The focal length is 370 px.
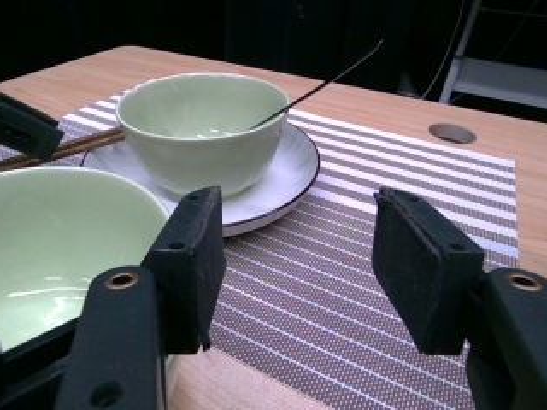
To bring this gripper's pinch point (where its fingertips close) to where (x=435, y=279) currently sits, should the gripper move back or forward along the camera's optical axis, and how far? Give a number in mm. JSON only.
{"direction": "back", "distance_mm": 38}

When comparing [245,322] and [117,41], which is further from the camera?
[117,41]

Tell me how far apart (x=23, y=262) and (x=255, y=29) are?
4.950ft

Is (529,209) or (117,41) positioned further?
(117,41)

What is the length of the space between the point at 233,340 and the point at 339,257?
9.0 centimetres

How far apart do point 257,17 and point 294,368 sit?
4.972ft

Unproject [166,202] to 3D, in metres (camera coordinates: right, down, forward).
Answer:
(-0.079, -0.002, 0.274)

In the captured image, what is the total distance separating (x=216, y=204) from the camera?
0.10 m

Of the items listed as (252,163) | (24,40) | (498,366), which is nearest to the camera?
(498,366)

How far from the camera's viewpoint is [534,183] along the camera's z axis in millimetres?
328

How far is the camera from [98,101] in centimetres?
44.1

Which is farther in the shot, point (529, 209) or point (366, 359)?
point (529, 209)

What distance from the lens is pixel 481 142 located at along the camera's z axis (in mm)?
390

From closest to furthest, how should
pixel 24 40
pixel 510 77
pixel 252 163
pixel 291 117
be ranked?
pixel 252 163 < pixel 291 117 < pixel 24 40 < pixel 510 77

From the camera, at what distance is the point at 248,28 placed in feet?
4.89

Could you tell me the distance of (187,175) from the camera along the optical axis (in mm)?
236

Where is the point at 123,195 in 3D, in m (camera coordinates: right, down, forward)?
(-0.063, -0.004, 0.156)

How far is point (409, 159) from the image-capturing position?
0.35 m

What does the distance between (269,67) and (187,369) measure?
59.39 inches

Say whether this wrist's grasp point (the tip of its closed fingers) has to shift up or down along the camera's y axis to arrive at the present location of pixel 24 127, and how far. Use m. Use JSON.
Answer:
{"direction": "up", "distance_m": 0.055}

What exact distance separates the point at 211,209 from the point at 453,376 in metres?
0.16

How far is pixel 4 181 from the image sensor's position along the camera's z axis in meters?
0.16

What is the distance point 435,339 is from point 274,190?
22.0 centimetres

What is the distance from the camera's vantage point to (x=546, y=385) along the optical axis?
0.05 metres

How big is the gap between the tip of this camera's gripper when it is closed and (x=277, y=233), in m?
0.15

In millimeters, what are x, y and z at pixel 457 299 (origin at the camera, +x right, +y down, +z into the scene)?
(37, 19, 75)

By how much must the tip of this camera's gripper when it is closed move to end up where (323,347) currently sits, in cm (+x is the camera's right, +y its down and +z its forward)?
(1.9, 6.8, 8.1)
